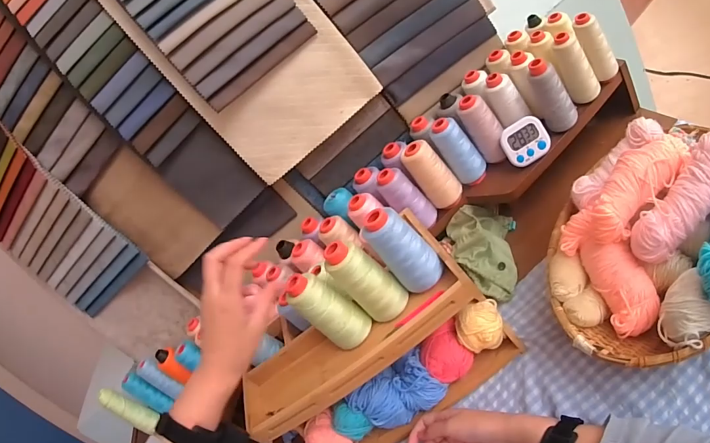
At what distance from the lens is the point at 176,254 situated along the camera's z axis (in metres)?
0.609

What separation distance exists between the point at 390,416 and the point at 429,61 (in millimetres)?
510

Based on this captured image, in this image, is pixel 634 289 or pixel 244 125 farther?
pixel 244 125

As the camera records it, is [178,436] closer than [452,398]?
Yes

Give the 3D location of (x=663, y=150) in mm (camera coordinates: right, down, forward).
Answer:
(347, -66, 347)

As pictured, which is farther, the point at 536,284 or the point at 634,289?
the point at 536,284

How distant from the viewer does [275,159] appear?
565 mm

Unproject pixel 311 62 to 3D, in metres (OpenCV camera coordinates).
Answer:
(-0.059, -0.219, 0.524)

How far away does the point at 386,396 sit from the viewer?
0.470 m

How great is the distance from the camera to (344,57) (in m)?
0.534

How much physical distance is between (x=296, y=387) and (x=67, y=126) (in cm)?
49.1

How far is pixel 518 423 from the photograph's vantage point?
354 mm

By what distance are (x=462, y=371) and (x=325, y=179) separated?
1.188 feet

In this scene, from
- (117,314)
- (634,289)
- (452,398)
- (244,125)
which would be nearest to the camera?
(634,289)

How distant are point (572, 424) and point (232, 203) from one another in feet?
1.751

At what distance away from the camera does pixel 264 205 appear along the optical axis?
2.068 ft

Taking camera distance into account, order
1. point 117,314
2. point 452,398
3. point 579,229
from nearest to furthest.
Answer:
point 579,229, point 452,398, point 117,314

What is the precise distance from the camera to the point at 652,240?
1.075 ft

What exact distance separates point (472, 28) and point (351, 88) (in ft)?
0.750

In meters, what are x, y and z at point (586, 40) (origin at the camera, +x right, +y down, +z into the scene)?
(0.345, -0.251, 0.474)

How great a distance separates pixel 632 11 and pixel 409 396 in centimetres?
218.0

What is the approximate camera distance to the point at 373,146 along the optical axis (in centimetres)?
63.9

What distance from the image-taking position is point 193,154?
536mm
